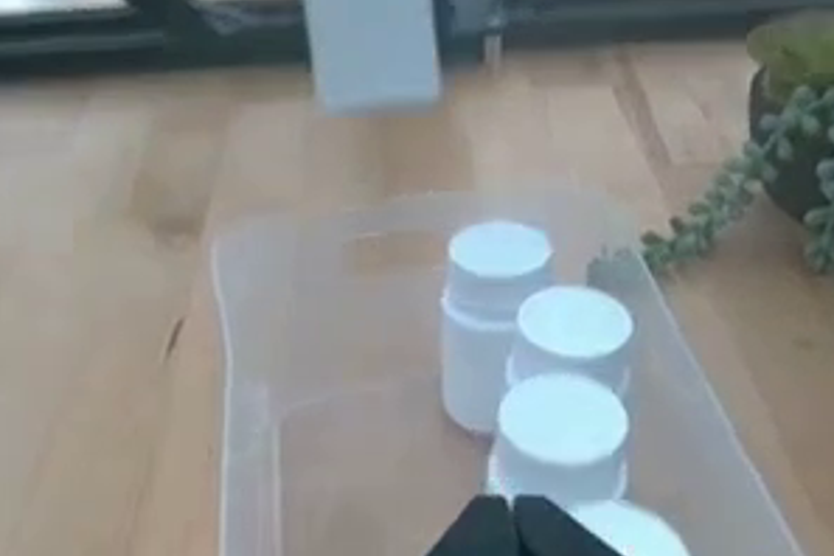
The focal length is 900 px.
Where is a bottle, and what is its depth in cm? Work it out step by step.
Position in the image: (498, 254)
Edges: (480, 434), (504, 222)
Apparent span = √((504 − 480)² + (434 − 222)²) = 213 px
Actual span ≈ 7.8 cm
Distance = focal length × actual span / apparent span = 900 × 7.8 / 213 = 33.0 cm
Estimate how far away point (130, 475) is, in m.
0.333
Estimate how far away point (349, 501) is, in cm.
32.1
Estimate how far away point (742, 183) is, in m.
0.420
